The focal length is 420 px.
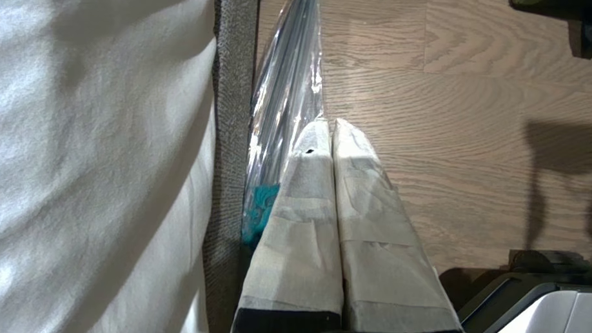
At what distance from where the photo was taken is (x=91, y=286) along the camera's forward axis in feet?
0.576

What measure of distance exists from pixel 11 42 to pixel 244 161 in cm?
36.7

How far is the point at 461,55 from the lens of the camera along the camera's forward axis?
661 millimetres

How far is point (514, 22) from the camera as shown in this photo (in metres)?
0.662

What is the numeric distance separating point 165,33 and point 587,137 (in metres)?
0.682

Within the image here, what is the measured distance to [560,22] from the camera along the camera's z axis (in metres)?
0.660

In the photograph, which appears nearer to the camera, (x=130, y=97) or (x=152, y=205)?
(x=130, y=97)

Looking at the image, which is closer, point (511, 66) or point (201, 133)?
point (201, 133)

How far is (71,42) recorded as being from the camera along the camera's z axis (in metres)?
0.154

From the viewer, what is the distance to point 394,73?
0.662 meters

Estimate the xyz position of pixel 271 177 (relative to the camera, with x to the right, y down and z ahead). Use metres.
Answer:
(-0.035, 0.016, 0.586)

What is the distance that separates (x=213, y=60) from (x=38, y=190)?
180 mm

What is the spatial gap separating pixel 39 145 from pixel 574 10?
75.7cm

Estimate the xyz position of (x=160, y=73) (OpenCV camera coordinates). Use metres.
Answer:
(-0.070, -0.048, 0.216)

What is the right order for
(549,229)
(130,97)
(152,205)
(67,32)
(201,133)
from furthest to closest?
(549,229), (201,133), (152,205), (130,97), (67,32)

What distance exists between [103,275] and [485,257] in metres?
0.606

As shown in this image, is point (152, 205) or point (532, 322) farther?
point (532, 322)

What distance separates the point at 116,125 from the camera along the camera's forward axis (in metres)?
0.181

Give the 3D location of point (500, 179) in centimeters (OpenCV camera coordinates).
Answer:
(31.8, 1.9, 65.3)

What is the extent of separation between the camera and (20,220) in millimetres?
141

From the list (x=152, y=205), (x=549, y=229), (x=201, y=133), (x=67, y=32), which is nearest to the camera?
(x=67, y=32)

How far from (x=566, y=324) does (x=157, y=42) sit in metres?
0.434

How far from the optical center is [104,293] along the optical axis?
0.186 m
